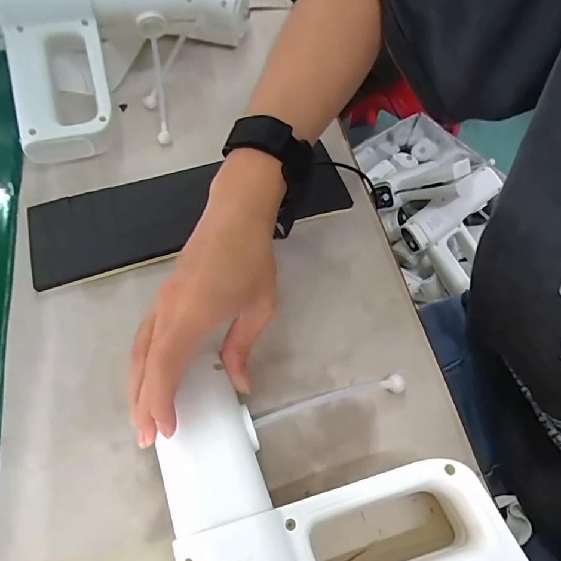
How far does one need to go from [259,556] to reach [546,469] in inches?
11.54

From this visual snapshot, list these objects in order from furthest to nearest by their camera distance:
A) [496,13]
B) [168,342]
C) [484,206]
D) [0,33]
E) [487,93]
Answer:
[484,206] > [0,33] > [487,93] > [496,13] > [168,342]

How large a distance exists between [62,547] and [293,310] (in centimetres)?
23.8

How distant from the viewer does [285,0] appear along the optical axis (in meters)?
0.593

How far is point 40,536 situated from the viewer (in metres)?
0.282

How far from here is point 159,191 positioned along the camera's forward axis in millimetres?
420

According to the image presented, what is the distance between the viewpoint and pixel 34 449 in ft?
1.011

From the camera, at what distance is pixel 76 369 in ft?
1.115

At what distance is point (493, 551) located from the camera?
0.230 metres

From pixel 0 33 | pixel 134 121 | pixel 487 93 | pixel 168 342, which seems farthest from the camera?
pixel 134 121

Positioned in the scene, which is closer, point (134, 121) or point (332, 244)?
point (332, 244)

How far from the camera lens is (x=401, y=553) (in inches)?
10.98

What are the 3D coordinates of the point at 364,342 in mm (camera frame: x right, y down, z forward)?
(69, 51, 353)

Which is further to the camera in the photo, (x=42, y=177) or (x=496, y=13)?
(x=42, y=177)

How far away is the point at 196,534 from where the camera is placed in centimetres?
23.5

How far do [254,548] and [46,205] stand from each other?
0.351 meters

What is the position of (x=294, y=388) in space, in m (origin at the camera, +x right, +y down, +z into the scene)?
(0.011, 0.085, 0.334)

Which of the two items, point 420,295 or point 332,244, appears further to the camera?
point 420,295

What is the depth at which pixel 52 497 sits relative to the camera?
29.3 cm

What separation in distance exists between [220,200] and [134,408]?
153 millimetres

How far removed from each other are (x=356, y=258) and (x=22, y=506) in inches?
12.74

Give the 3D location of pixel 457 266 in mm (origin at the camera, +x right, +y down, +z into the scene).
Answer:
(338, -27, 819)

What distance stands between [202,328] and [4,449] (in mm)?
192
